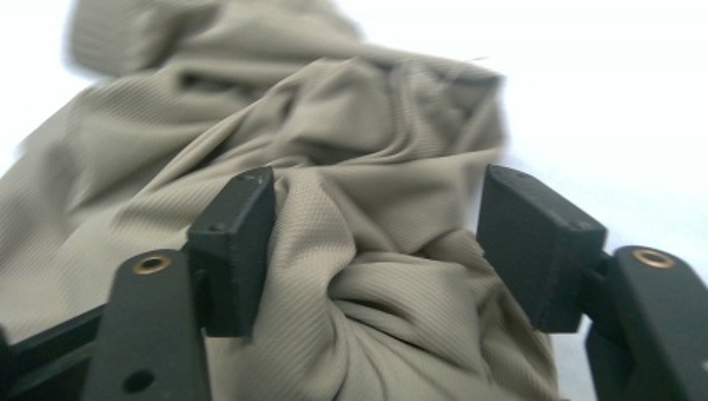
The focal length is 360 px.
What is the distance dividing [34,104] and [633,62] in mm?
344

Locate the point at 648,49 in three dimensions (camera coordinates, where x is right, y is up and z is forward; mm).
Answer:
(146, 75, 179)

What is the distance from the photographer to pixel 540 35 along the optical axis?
0.644 feet

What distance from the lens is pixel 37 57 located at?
0.259 metres

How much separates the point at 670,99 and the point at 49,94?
346 mm

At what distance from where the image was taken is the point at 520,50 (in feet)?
0.631

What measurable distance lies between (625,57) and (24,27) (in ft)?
1.360

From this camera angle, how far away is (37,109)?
0.738ft

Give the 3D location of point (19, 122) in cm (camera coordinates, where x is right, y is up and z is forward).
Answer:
(-20.4, 4.7, 22.0)

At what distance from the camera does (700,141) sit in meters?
0.148

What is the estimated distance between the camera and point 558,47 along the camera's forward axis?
189 millimetres

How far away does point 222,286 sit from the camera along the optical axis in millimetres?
74

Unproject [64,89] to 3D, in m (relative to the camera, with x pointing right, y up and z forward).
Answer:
(-0.186, 0.071, 0.232)

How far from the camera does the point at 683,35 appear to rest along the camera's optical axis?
180 mm

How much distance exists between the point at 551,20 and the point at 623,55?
0.043 metres

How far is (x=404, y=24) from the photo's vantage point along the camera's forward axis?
0.219 m
